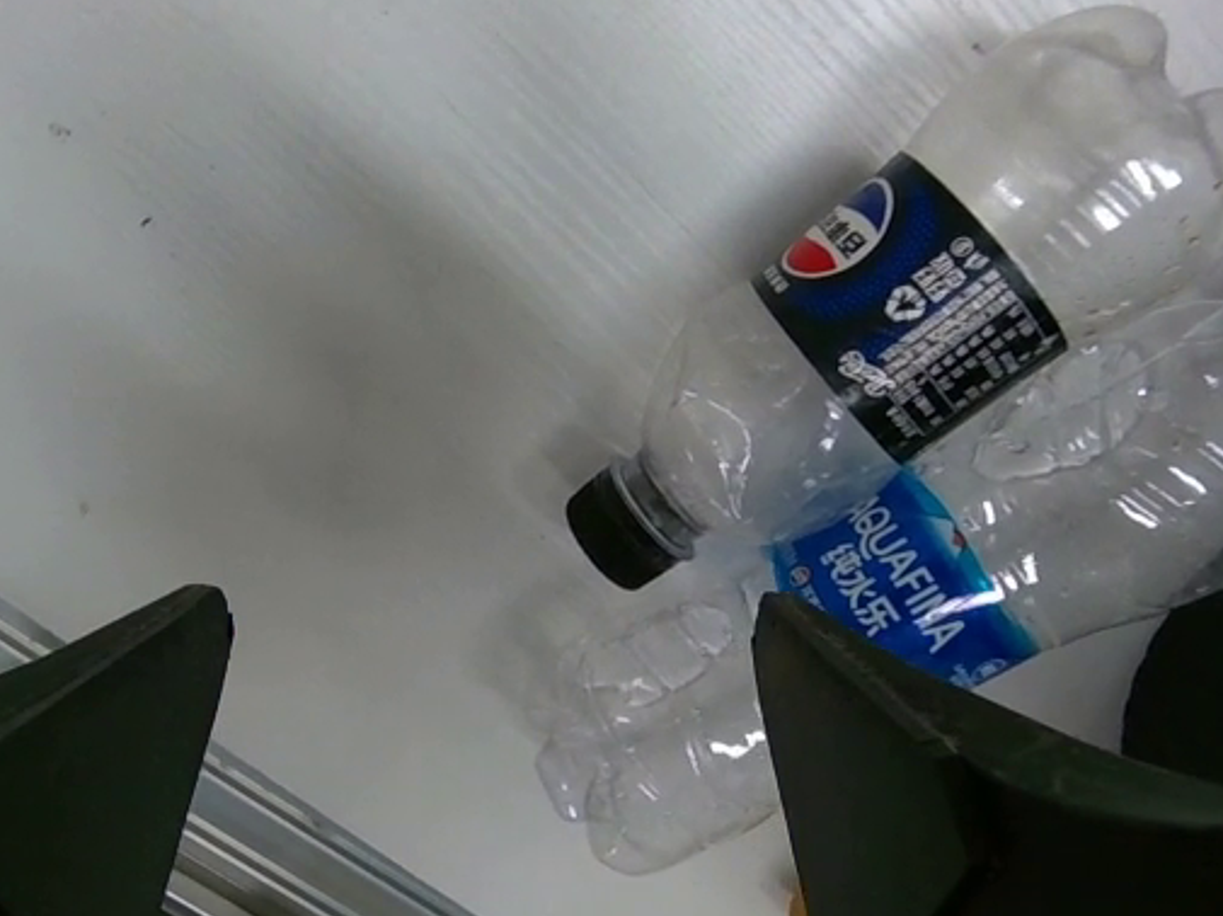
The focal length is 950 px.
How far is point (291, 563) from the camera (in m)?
0.283
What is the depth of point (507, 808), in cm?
32.2
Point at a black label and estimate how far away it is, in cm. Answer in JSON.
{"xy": [911, 311], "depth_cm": 18.6}
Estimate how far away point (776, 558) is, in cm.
23.7
